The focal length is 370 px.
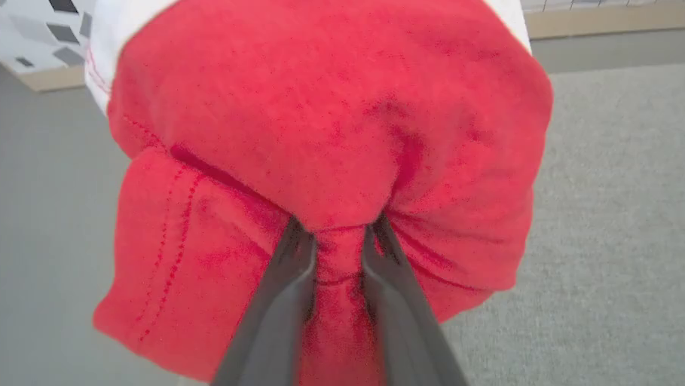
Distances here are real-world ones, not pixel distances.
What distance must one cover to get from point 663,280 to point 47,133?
131.4 centimetres

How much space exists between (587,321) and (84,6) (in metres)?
1.037

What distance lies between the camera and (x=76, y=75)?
0.958 m

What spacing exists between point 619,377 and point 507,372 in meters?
0.050

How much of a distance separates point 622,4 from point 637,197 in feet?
2.239

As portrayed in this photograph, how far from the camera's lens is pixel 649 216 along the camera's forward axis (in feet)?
0.687

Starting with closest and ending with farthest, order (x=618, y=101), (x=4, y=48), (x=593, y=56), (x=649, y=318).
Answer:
(x=649, y=318) → (x=618, y=101) → (x=593, y=56) → (x=4, y=48)

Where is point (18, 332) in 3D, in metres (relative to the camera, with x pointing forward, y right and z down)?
(0.710, -0.668, 0.288)

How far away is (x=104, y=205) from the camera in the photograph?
823 millimetres

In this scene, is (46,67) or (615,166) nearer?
(615,166)

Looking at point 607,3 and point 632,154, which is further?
point 607,3

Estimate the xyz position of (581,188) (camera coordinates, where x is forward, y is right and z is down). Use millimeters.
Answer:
(227, 144, -3)

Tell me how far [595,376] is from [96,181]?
3.297 feet

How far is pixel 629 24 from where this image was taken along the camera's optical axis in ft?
2.343

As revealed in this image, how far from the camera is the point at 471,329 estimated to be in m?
0.202

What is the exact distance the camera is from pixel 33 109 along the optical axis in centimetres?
107.5

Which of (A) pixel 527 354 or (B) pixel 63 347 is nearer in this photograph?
(A) pixel 527 354

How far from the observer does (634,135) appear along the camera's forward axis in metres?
0.239

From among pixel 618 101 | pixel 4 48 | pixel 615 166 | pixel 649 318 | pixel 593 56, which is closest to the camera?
pixel 649 318

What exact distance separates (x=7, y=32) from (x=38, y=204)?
1.502 feet

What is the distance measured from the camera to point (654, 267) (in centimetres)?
19.5

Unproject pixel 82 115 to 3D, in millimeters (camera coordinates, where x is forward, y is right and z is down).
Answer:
(1001, -744, -222)

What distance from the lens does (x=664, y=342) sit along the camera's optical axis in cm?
17.8
